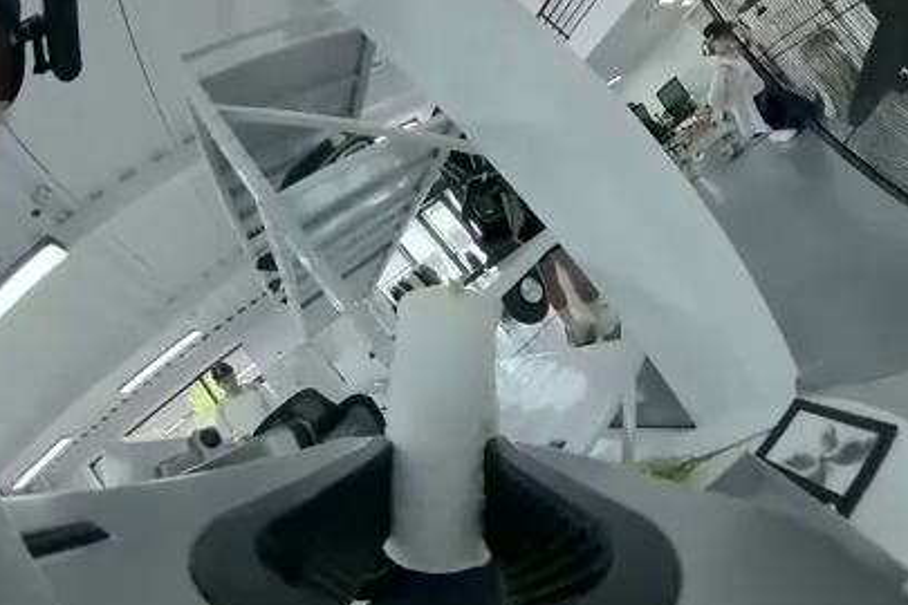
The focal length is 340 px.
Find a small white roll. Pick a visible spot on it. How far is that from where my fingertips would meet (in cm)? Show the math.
Where the fingertips would meet: pixel (424, 431), depth ~ 10.7 cm
Small white roll: pixel (442, 366), depth ~ 10.6 cm
Ahead = object depth - fingertip depth = 10.6 - 10.7 = -0.1 cm
Right of the fingertips ~ 0.6 cm
Down from the fingertips ~ -2.3 cm
Straight-line distance = sqrt(ahead**2 + right**2 + down**2) = sqrt((-0.1)**2 + 0.6**2 + (-2.3)**2) = 2.4 cm
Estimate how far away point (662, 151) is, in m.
0.662
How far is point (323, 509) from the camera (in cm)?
7.0
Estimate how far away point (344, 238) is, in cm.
114.8
